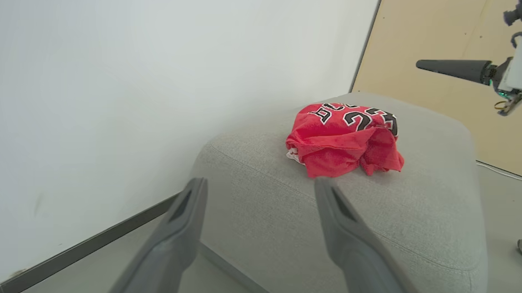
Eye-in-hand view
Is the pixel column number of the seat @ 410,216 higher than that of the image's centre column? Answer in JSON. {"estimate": "yes"}
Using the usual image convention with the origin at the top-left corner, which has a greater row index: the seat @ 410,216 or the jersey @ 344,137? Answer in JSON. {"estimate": "the seat"}
